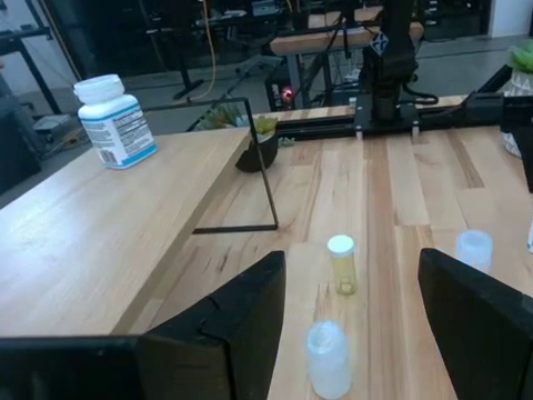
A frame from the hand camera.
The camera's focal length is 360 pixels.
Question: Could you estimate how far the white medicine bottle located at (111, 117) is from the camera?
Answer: 33.6 cm.

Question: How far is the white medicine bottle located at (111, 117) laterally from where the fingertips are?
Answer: Left 20.6 cm.

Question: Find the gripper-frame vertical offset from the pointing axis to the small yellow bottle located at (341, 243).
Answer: Down 10.1 cm.

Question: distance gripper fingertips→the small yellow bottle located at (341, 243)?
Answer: 24.4 cm.

